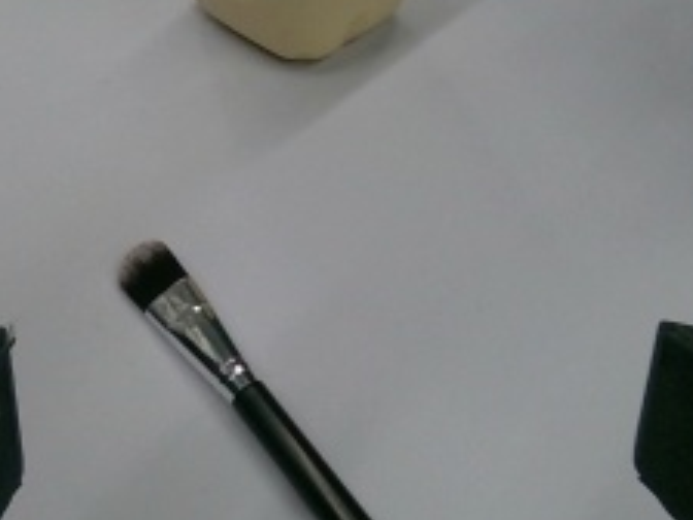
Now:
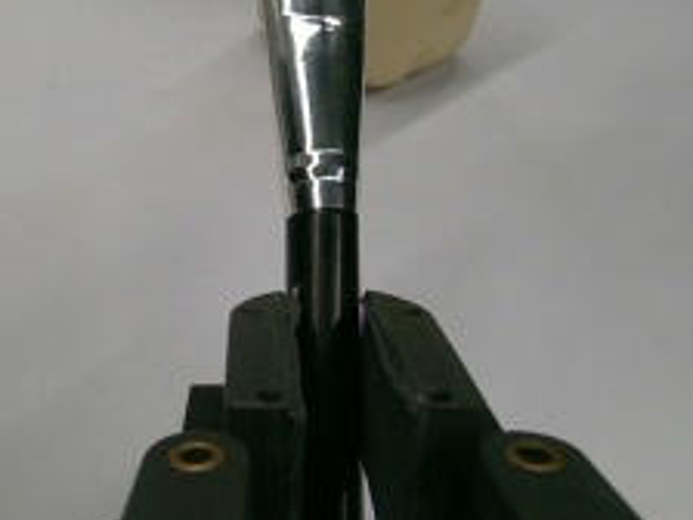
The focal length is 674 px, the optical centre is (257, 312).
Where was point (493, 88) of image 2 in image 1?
[430, 48]
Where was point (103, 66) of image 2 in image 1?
[40, 58]
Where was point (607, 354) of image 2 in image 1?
[532, 321]
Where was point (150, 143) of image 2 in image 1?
[90, 139]
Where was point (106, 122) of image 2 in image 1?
[47, 119]
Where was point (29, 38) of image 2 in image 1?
out of view
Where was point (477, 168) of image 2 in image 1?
[413, 138]
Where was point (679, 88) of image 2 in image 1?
[616, 32]
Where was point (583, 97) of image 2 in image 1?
[519, 51]
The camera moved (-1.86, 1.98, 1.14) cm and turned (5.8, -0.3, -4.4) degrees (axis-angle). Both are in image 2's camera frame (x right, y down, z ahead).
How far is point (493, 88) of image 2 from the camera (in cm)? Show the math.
In image 1: (430, 48)
Lens distortion: small
With the camera's turn undone = (430, 48) rotated by (-5.8, 0.3, 4.4) degrees = (445, 137)
Parallax in y = 137 - 88 = 49 px
Pixels from centre = 137 - 312 = -175 px
Depth = (focal length × move down - pixels from centre × move ahead) / parallax = (674 × 1.98 - (-175) × 1.14) / 49 = (1334.52 - (-199.5)) / 49 = 1534.02 / 49 = 31.3 cm
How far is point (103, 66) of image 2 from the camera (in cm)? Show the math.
In image 1: (40, 58)
Lens distortion: small
With the camera's turn undone = (40, 58) rotated by (-5.8, 0.3, 4.4) degrees = (68, 119)
Parallax in y = 119 - 66 = 53 px
Pixels from centre = 119 - 312 = -193 px
Depth = (focal length × move down - pixels from centre × move ahead) / parallax = (674 × 1.98 - (-193) × 1.14) / 53 = (1334.52 - (-220.02)) / 53 = 1554.54 / 53 = 29.3 cm
